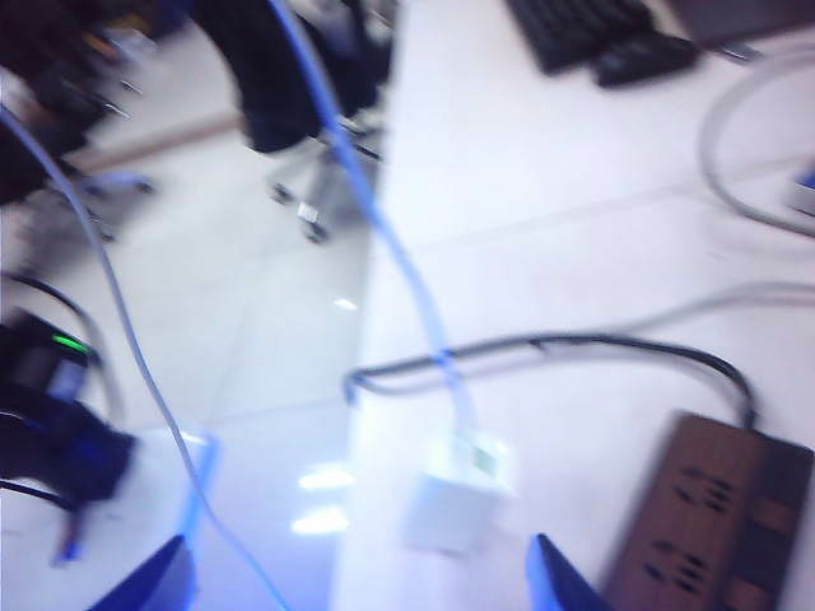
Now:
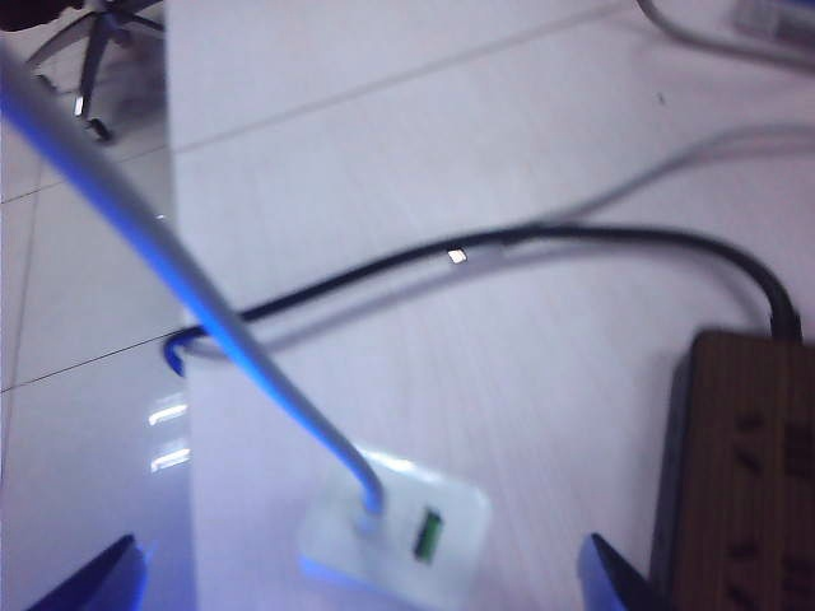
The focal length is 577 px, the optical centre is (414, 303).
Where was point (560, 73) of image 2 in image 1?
[644, 231]
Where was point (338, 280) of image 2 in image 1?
[457, 353]
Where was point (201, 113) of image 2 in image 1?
[395, 238]
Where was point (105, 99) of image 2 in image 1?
[329, 209]
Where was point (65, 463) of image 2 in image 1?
[246, 491]
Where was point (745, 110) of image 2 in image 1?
[779, 270]
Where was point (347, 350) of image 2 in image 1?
[456, 399]
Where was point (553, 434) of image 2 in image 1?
[577, 471]
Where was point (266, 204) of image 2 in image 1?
[424, 300]
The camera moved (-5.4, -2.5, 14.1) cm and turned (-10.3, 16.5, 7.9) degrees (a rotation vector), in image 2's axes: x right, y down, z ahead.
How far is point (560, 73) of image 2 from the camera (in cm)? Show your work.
Same point in image 1: (644, 231)
Lens distortion: small
Without the rotation = (644, 231) rotated by (10.3, -16.5, -7.9) degrees = (454, 111)
Shift in x = 454 - 560 = -106 px
Pixels from centre = 454 - 414 = 40 px
Depth = (focal length · move right - pixels from centre · move ahead) / shift = (577 · (-5.4) - 40 · 14.1) / (-106) = (-3115.8 - 564) / (-106) = -3679.8 / (-106) = 34.7 cm
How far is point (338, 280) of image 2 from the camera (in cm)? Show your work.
Same point in image 1: (457, 353)
Lens distortion: small
Without the rotation = (457, 353) rotated by (10.3, -16.5, -7.9) degrees = (288, 254)
Shift in x = 288 - 338 = -50 px
Pixels from centre = 288 - 414 = -126 px
Depth = (focal length · move right - pixels from centre · move ahead) / shift = (577 · (-5.4) - (-126) · 14.1) / (-50) = (-3115.8 - (-1776.6)) / (-50) = -1339.2 / (-50) = 26.8 cm
